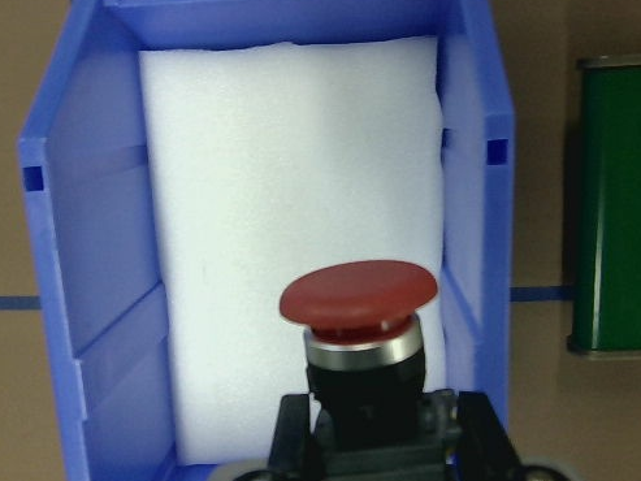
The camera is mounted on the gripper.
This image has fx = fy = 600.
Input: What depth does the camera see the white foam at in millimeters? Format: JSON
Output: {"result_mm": 352}
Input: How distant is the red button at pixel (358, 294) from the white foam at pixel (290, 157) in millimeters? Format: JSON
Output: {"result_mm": 228}
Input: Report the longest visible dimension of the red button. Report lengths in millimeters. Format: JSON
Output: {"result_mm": 34}
